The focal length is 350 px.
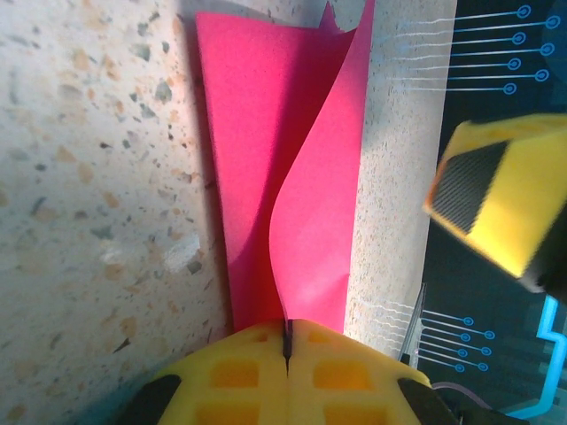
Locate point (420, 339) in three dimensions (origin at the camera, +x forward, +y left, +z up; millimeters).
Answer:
(720, -288, -268)

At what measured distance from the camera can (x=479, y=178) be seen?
9.6cm

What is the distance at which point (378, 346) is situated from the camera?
0.301 metres

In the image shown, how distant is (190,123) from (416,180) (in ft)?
1.116

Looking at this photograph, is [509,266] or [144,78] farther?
[509,266]

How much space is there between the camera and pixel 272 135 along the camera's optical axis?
0.087 metres

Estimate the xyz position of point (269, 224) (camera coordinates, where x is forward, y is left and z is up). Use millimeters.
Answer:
(91, 4, -3)

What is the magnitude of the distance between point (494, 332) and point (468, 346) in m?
0.059

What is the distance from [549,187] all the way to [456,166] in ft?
0.124

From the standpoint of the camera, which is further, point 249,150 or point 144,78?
point 249,150

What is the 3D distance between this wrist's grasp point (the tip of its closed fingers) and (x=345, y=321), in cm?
10.6

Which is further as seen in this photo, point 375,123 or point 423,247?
point 423,247

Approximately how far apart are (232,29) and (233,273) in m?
0.053

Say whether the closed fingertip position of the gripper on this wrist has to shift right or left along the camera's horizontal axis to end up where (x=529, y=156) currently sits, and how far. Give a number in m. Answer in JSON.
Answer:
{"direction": "right", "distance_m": 0.069}

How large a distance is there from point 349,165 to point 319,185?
1.8 cm

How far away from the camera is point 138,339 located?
6.2 cm

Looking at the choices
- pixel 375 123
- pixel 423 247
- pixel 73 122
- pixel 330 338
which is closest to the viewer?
pixel 73 122

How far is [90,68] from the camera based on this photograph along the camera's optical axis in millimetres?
48

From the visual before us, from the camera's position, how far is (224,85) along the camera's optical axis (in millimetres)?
70

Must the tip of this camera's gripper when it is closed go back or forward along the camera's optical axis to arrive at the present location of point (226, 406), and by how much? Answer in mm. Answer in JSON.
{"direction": "back", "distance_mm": 37}

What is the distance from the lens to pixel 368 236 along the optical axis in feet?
0.688

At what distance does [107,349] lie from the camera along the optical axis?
0.186 feet

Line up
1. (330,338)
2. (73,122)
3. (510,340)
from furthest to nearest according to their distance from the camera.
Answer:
(510,340)
(330,338)
(73,122)

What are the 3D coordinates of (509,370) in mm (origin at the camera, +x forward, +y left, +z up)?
(657, -436, -305)

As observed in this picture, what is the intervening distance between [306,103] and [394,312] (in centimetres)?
31.9

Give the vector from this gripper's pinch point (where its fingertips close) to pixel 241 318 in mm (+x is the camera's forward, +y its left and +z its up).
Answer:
(-5, 12, 7)

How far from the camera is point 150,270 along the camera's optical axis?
63 millimetres
